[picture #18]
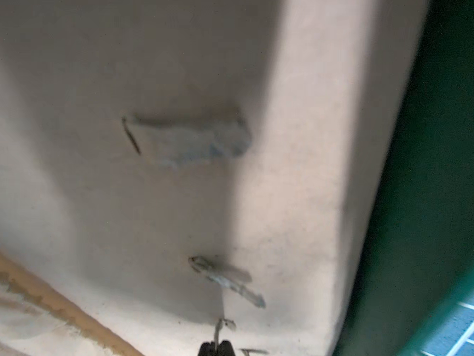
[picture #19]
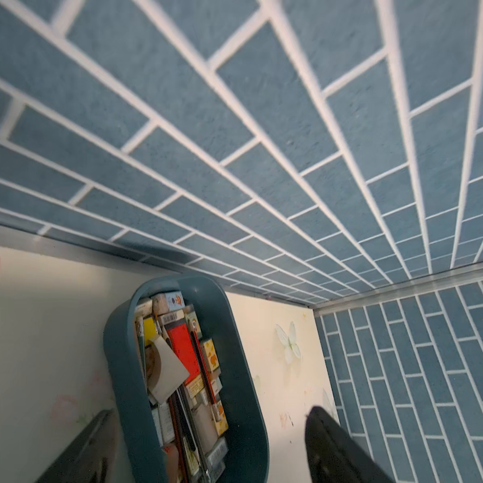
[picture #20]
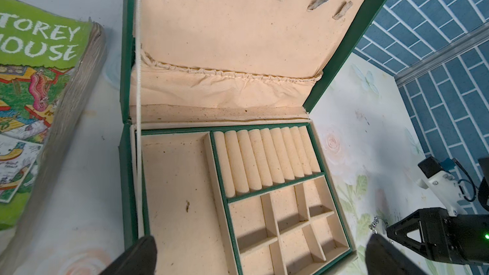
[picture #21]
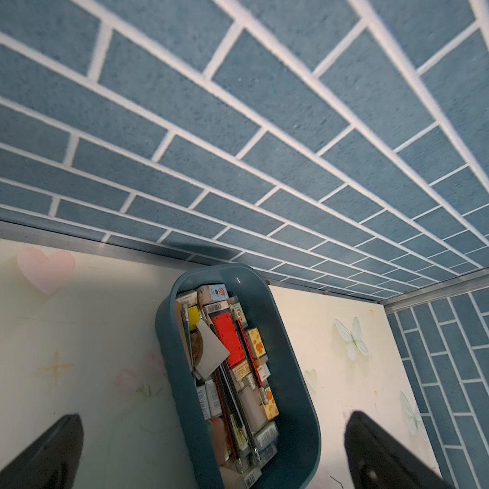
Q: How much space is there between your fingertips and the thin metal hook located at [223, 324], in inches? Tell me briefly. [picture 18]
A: Approximately 0.5 inches.
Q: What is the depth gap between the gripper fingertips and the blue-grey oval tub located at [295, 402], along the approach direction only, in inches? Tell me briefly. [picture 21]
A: 7.2 inches or so.
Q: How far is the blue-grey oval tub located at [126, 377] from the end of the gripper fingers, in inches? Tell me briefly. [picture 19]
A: approx 6.9 inches
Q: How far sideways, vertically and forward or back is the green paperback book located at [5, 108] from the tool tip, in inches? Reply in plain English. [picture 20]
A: 7.3 inches to the left, 0.8 inches up and 3.3 inches forward from the fingertips.
